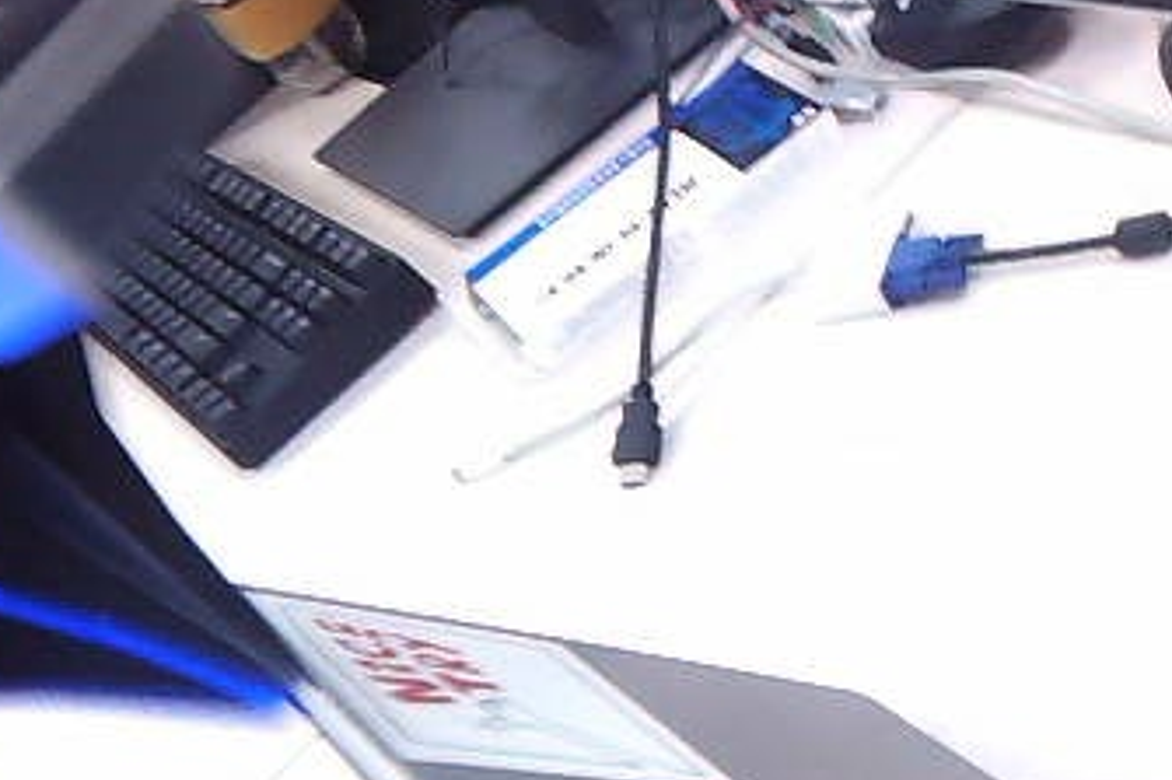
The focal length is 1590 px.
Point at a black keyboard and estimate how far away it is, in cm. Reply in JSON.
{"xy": [243, 306], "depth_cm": 86.7}
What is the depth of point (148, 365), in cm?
88.5
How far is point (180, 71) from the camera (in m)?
0.206
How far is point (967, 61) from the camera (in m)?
0.757
